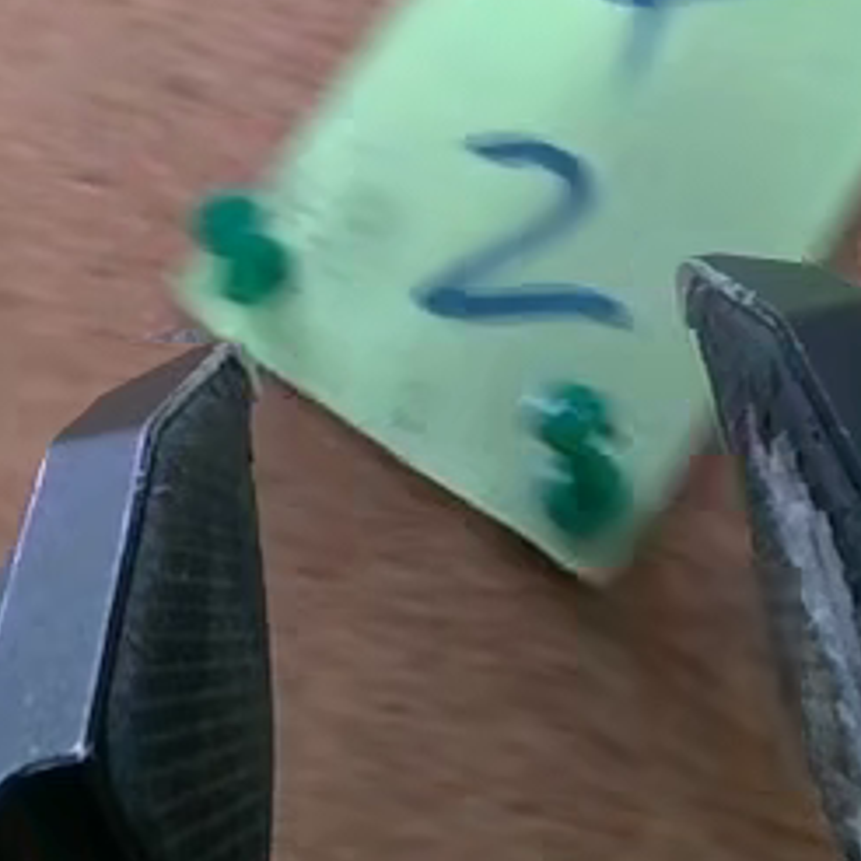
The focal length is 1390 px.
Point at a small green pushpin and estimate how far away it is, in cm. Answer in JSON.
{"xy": [225, 225], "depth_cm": 14.0}
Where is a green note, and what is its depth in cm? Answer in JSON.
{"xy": [691, 15], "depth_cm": 14.9}
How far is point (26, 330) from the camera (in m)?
0.14
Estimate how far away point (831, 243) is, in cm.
13.6
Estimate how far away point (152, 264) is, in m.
0.15
